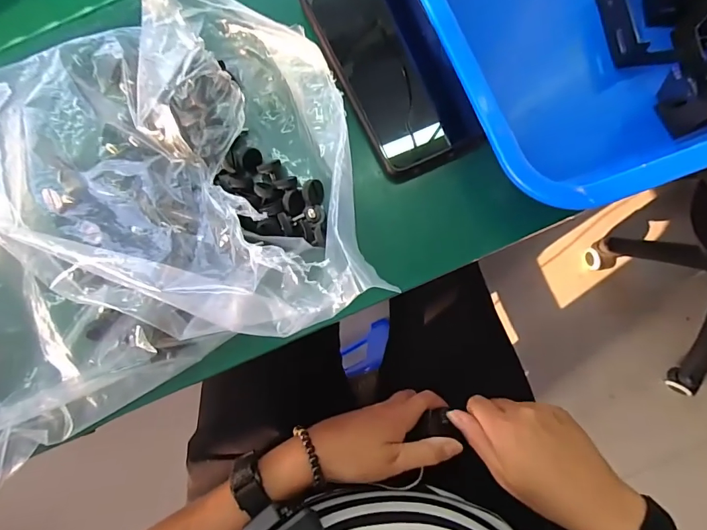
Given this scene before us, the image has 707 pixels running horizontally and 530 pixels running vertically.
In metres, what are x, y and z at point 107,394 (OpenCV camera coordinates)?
(-0.157, 0.083, 0.266)

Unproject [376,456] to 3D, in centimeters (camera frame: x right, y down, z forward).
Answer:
(1.8, 15.9, 36.0)

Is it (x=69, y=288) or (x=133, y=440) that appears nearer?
(x=69, y=288)

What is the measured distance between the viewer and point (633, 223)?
1.051m

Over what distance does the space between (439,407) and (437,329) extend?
0.119 m

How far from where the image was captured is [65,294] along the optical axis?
25.4cm

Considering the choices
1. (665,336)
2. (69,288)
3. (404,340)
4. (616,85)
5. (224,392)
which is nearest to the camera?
(69,288)

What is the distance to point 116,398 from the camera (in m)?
0.270

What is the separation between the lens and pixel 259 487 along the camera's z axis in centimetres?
33.6

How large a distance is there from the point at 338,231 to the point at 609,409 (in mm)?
1104

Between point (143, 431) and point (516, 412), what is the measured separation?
1.045 metres

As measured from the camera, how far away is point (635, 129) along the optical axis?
29.9 cm

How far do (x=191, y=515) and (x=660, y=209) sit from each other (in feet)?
3.754

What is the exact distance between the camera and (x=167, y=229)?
0.713 feet

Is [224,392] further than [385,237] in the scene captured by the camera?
Yes

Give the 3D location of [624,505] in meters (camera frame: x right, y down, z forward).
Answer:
(0.193, 0.172, 0.324)

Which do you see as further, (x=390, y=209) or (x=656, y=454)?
(x=656, y=454)

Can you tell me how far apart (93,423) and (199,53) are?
245 mm

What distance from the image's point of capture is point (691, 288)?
0.996 m

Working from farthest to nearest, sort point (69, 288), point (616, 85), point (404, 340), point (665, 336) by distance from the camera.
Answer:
point (665, 336), point (404, 340), point (616, 85), point (69, 288)

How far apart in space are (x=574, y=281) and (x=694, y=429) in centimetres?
49.6

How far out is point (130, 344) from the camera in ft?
0.826

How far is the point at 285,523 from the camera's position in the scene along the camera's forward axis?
1.055 ft
